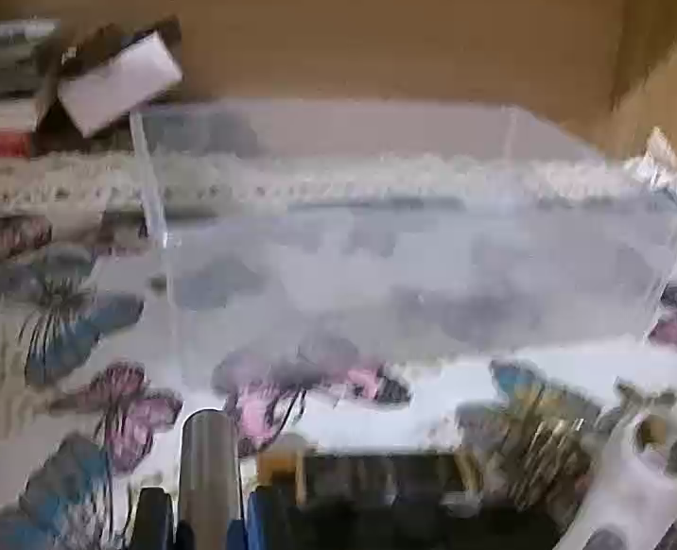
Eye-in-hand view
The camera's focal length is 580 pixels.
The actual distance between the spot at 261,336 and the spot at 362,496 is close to 2.8 inches.
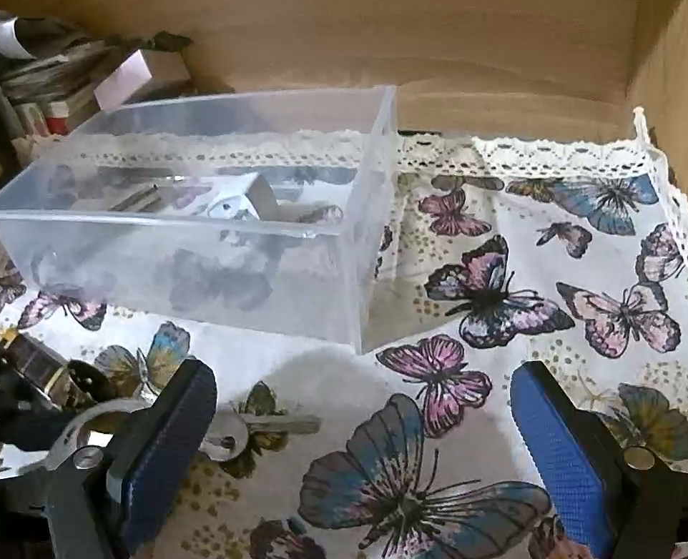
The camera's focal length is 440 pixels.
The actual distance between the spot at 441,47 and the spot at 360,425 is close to 12.7 inches.
